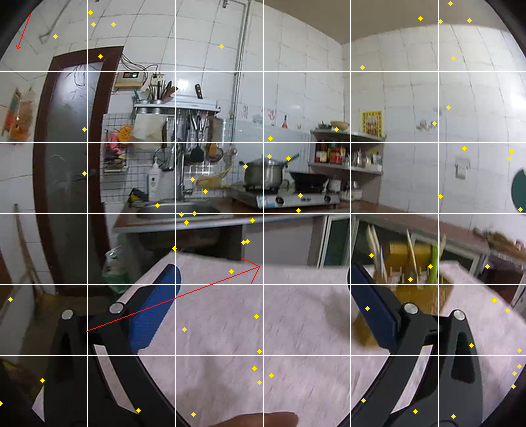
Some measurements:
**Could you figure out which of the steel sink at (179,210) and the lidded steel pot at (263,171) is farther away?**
the lidded steel pot

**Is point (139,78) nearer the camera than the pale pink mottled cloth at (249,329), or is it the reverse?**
the pale pink mottled cloth at (249,329)

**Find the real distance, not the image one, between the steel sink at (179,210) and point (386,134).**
about 193.8cm

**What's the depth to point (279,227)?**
about 119.0cm

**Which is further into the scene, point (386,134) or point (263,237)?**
point (386,134)

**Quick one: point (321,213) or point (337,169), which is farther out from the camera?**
point (337,169)

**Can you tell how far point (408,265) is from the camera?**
about 28.8cm

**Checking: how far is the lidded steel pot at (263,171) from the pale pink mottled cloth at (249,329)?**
about 101.2cm

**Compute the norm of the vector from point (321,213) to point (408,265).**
about 99.0cm

